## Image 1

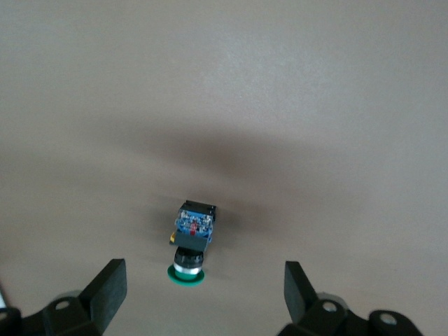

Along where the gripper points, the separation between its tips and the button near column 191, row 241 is 9.2 cm.
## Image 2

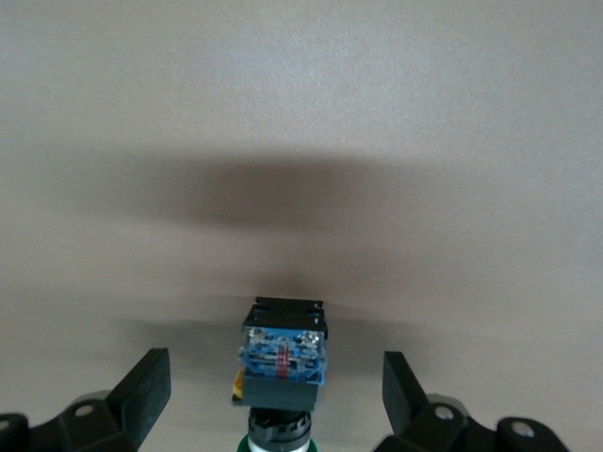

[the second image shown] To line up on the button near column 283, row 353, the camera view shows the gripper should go up.
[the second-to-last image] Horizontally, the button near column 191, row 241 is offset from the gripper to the left.
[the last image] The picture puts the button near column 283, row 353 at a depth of 14.7 cm.
